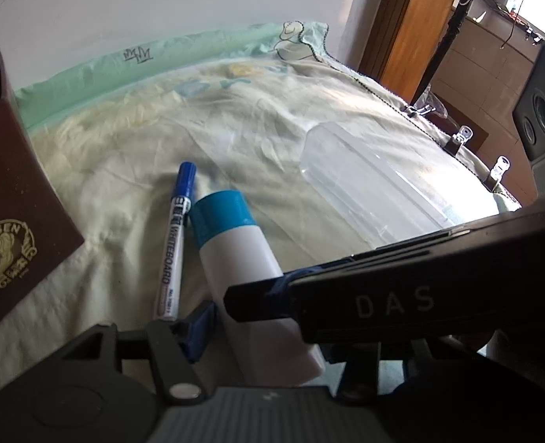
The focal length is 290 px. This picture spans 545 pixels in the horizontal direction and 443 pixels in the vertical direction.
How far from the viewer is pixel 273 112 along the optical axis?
27.1 cm

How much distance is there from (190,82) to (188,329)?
11.70 inches

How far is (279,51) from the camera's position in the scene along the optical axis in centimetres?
38.3

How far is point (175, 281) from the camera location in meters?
0.157

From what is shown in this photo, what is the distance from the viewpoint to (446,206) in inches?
9.92

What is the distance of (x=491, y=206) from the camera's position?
26.8 cm

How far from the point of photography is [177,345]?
79mm

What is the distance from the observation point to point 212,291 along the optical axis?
0.150m

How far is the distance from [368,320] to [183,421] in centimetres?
5.0

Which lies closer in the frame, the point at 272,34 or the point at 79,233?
the point at 79,233

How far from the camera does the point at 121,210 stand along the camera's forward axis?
187mm

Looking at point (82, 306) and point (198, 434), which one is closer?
point (198, 434)

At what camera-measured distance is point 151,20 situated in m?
0.254

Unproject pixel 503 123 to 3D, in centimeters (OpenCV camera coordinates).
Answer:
(142.7, -62.6, 131.5)

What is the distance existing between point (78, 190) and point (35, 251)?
74mm

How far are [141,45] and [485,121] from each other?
193.3 cm

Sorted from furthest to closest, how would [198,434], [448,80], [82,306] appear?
[448,80], [82,306], [198,434]

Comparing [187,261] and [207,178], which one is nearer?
[187,261]

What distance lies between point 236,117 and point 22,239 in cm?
20.8

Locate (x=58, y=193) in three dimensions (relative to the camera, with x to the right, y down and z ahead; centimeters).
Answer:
(-16.6, -2.4, 18.3)

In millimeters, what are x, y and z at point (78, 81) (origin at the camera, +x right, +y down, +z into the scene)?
(-202, -148, 230)

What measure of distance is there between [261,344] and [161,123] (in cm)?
21.3

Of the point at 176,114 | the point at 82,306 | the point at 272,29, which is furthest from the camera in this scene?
the point at 272,29
